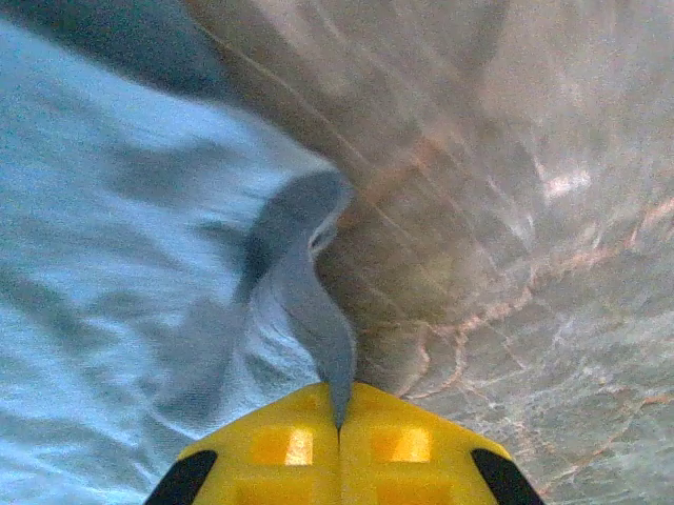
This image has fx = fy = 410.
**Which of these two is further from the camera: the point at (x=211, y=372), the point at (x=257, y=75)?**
The point at (x=211, y=372).

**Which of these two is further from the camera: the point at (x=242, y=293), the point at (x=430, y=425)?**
The point at (x=242, y=293).

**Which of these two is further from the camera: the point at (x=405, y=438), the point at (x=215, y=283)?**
The point at (x=215, y=283).

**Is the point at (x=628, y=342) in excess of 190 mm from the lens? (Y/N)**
N.

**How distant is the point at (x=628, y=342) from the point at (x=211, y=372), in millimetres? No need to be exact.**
102 mm.

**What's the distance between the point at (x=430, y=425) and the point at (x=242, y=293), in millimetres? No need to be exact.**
51 mm.

